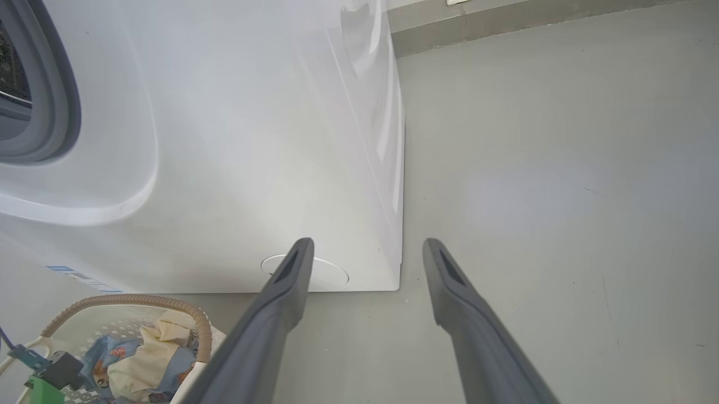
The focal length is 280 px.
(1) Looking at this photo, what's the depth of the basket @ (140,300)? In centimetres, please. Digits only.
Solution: 29.4
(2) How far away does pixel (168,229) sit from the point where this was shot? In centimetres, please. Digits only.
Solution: 26.5
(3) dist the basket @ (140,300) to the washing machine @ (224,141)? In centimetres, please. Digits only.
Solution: 24.9
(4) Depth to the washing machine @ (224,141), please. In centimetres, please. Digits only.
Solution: 17.0
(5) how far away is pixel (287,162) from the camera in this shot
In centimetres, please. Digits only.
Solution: 17.8
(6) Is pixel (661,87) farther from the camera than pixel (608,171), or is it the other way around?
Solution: pixel (661,87)
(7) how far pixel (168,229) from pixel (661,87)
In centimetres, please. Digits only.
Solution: 78.1
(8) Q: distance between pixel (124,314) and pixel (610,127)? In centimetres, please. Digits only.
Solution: 74.5
